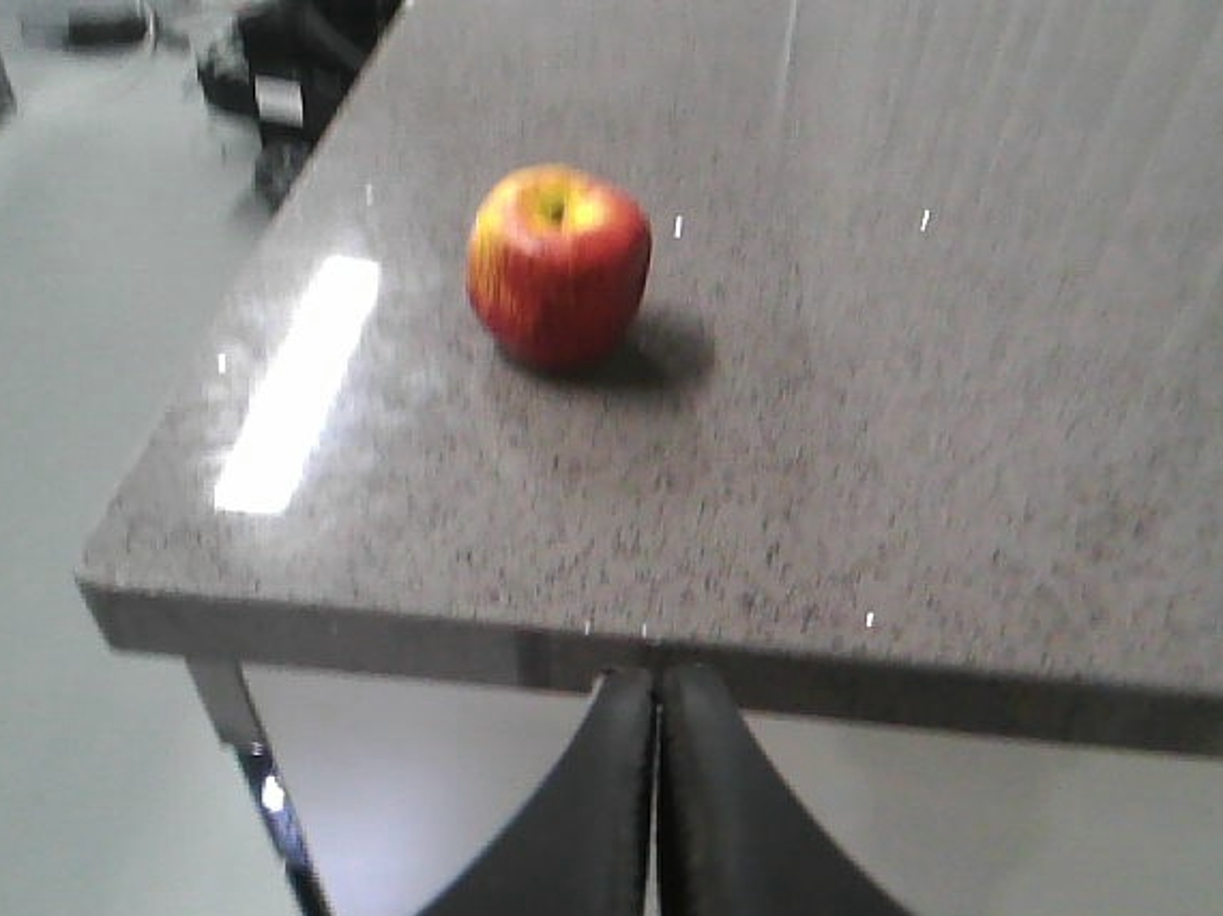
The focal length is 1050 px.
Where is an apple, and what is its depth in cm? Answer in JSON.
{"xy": [561, 245], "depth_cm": 38.7}
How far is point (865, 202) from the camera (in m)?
0.528
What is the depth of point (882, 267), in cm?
48.7
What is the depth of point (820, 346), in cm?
43.6
